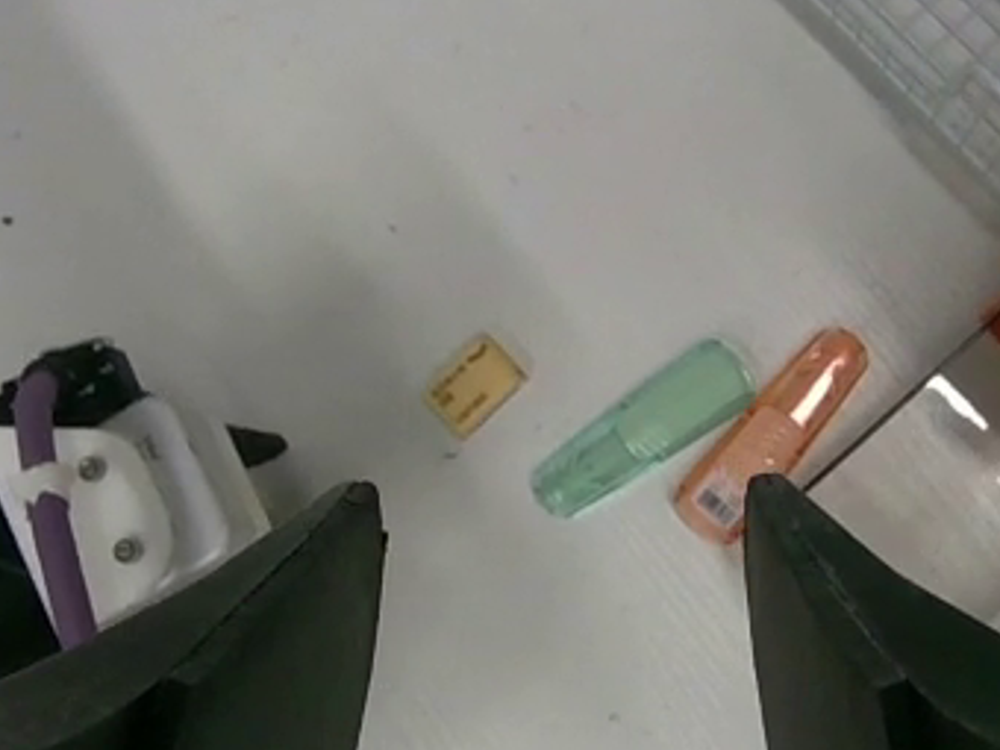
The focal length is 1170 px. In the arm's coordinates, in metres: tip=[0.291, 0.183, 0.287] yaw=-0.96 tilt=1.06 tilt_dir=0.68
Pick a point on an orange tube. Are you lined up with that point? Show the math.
Orange tube: at (795, 404)
Where the gripper would land if lowered vertically: (680, 540)
Offset right in the picture: about 0.041 m
Offset up in the picture: about 0.046 m
Picture right, in the arm's axes = (cos(yaw), sin(yaw)) = (cos(-0.96), sin(-0.96)) = (0.574, -0.819)
Picture up, in the arm's axes = (-sin(yaw), cos(yaw)) = (0.819, 0.574)
Move = offset right * picture right + offset up * picture up = 0.041 * (0.574, -0.819) + 0.046 * (0.819, 0.574) = (0.061, -0.007) m
Target = tip + move = (0.291, 0.183) + (0.061, -0.007) = (0.352, 0.176) m
Distance to move = sqrt(0.061^2 + (-0.007)^2) = 0.061 m
Lined up (within 0.02 m)? 0.061 >= 0.02, so no
